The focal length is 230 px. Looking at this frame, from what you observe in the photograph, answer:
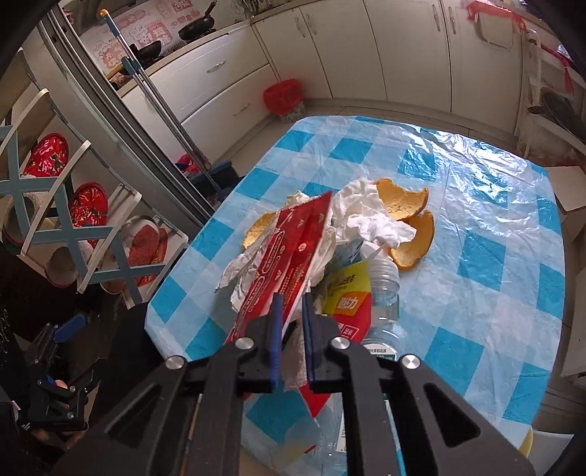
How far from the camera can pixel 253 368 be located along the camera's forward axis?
6.8 centimetres

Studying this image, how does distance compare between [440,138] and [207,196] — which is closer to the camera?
[440,138]

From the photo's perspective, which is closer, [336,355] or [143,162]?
[336,355]

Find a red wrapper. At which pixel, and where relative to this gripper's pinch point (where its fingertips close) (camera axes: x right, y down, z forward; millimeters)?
[293, 256], offset (-1, -30, 9)

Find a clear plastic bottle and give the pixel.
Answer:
(385,293)

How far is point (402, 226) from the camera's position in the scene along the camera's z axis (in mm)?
153

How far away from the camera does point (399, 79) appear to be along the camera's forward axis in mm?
825

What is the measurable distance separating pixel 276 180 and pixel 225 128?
1.07 m

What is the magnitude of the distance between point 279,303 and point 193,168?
3.192 feet

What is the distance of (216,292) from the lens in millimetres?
267

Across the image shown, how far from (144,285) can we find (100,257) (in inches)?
5.78

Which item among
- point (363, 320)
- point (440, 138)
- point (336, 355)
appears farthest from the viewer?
point (440, 138)

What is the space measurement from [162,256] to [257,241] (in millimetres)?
396

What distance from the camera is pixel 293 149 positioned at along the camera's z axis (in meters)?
0.37

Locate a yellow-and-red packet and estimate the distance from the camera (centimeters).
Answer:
(348, 297), 13.9 centimeters

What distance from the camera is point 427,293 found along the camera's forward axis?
0.18m

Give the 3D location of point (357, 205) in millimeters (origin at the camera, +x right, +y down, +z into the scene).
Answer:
(53, -33, 179)

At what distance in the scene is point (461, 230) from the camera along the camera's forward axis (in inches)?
7.78

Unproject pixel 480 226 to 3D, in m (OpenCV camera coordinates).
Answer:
(0.212, -0.021, 0.189)

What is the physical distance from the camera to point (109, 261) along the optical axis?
1.398 ft
